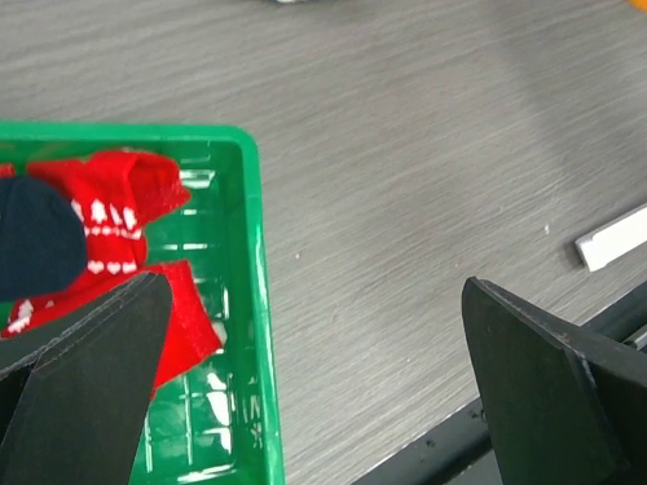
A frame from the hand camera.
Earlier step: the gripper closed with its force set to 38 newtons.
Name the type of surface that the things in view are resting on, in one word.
Table
I'd like to know the distance between the tray seen at (255, 296) and the spot at (628, 373).
10.4 inches
Work out how far the tray seen at (255, 296) is from the camera's viewpoint.
12.7 inches
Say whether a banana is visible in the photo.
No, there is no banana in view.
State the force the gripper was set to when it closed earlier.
The gripper force was set to 38 newtons.
What's the camera's distance to the spot at (557, 203)?
19.5 inches
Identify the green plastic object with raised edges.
It is a shallow tray or basket.
Estimate the real-world distance between the spot seen at (119, 206) and the spot at (205, 317).
3.6 inches
